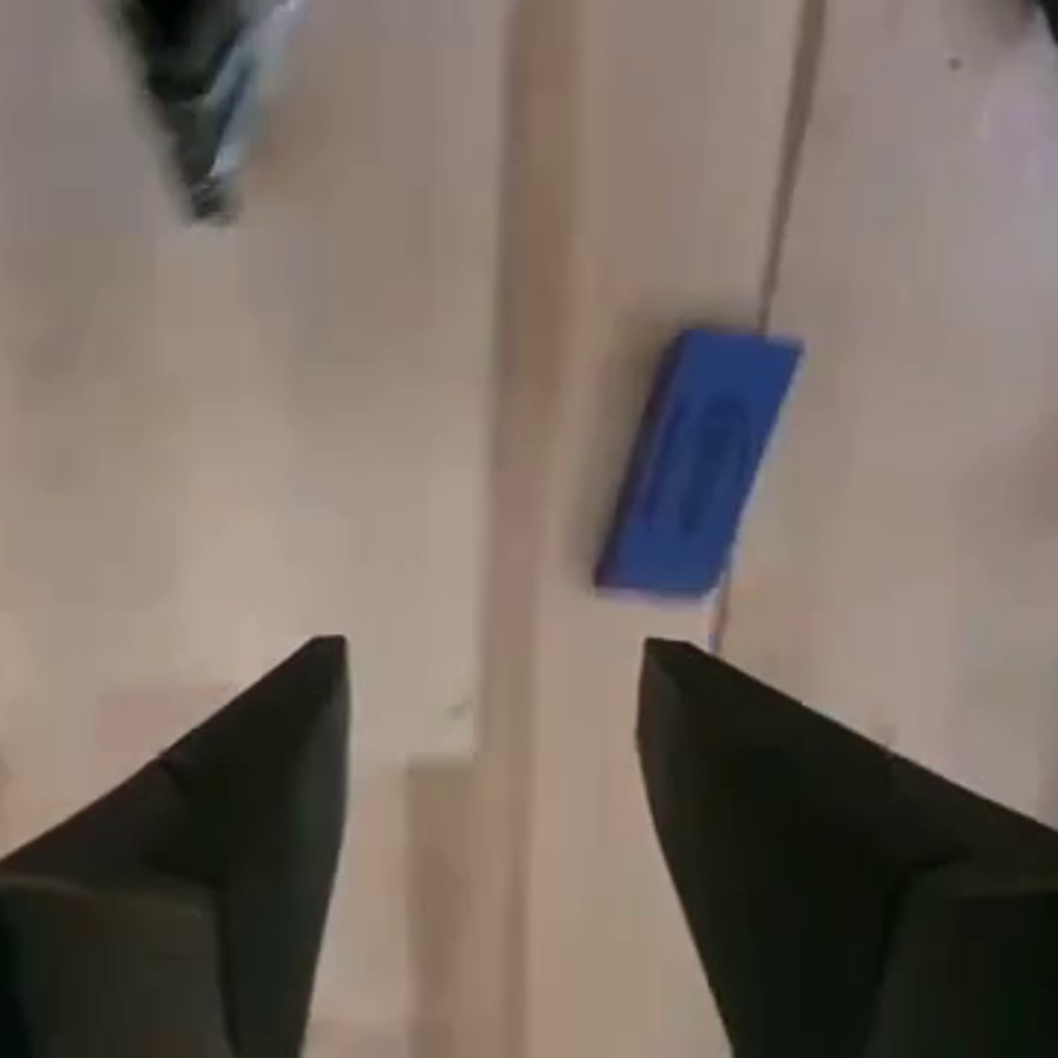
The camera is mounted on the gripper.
Query: The blue eraser width, in centimetres? Answer in a sentence.
Result: Side to side, the width of the blue eraser is about 2.1 centimetres.
Query: Which lies at a shorter distance from the camera: the binder clip or the blue eraser? Answer in a sentence.
Result: Of the binder clip and the blue eraser, nearest the camera position is the binder clip.
Query: From end to end, how long is the blue eraser, in centimetres? Answer in a sentence.
Result: The true length of the blue eraser, not its pixel size, is 4.8 centimetres.
